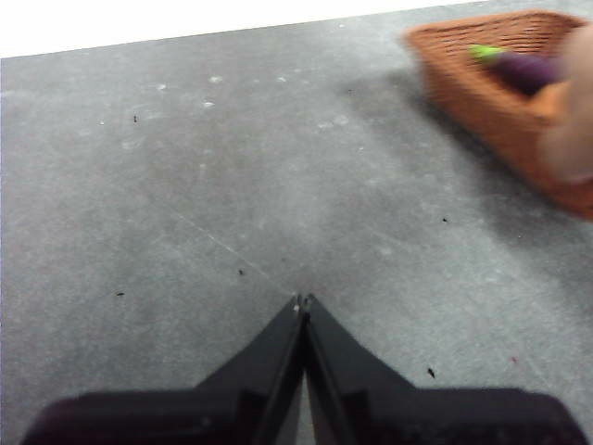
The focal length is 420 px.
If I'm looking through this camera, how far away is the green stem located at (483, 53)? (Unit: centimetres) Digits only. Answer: 40.3
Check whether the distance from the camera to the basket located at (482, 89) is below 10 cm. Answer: No
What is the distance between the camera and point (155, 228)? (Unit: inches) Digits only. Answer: 11.9
